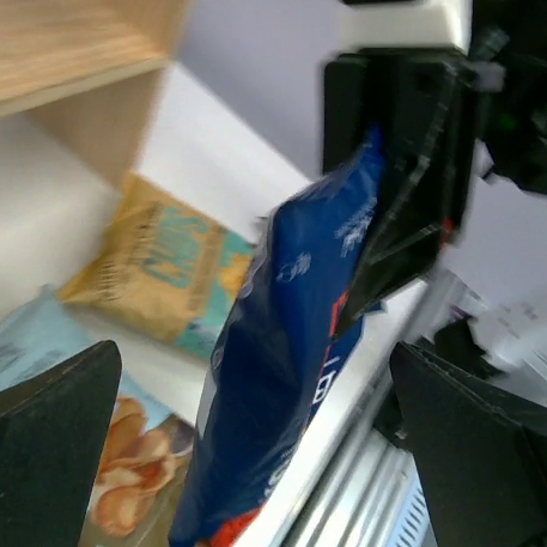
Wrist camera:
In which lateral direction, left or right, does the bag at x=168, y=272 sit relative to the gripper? left
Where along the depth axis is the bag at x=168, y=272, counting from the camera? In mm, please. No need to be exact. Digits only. 497
